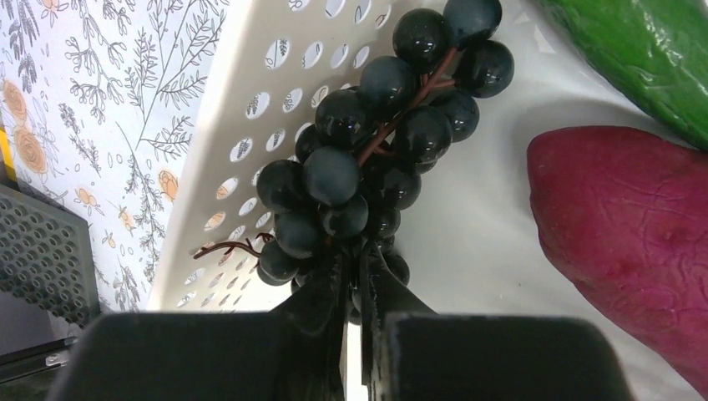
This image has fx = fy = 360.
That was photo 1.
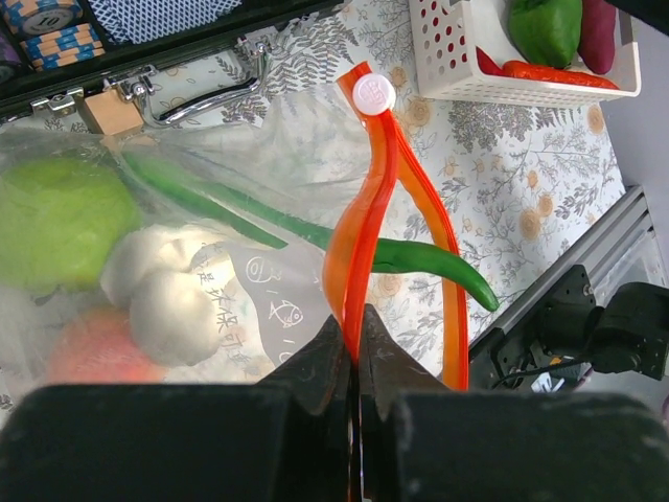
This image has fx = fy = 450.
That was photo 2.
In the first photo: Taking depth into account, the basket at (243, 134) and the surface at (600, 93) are 11.5 centimeters apart.
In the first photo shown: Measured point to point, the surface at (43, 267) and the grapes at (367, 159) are 36.1 centimeters apart.
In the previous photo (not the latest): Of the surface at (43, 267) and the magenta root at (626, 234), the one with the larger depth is the surface at (43, 267).
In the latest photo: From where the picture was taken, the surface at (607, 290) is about 60.9 centimeters away.
